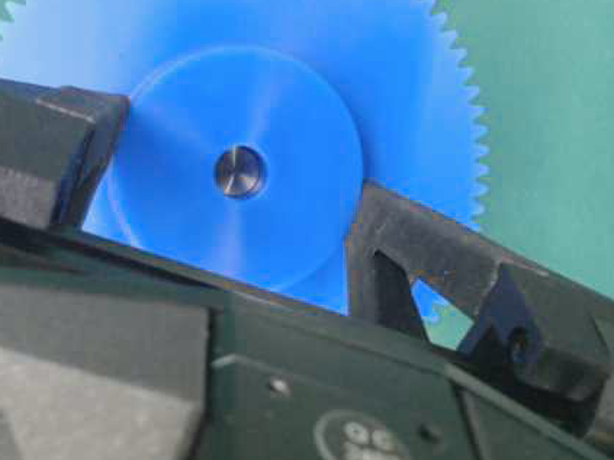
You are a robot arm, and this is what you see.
Tell me the distance from the viewpoint to pixel <401, 454>. Report lengths in inches.
3.5 inches
what's the real distance pixel <84, 421> to pixel <524, 251>
Report lengths in inches.
9.1 inches
please estimate depth for pixel <28, 356>
Report lengths in inches.
3.5 inches
How far back from the lens is pixel <195, 409> (inches)?
3.5 inches
